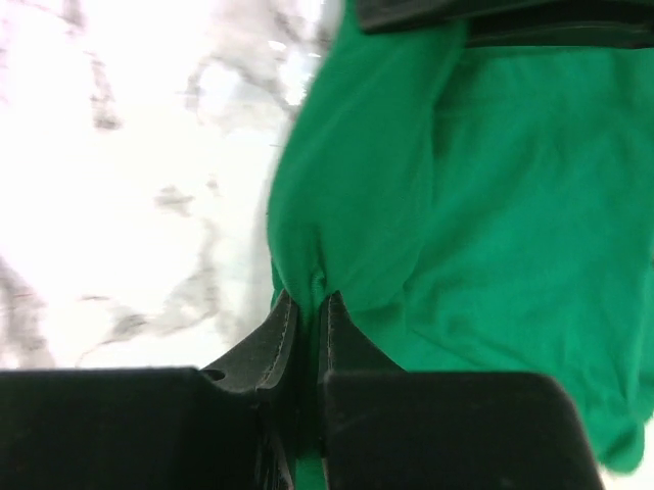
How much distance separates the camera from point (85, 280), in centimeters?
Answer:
That's 17.5 centimeters.
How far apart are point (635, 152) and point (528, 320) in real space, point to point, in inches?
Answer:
Around 3.6 inches.
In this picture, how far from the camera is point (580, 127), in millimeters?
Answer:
About 180 millimeters from the camera.
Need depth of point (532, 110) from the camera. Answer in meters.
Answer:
Approximately 0.177 meters.
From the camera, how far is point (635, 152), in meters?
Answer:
Approximately 0.184 meters.
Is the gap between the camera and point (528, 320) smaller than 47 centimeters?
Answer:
Yep.
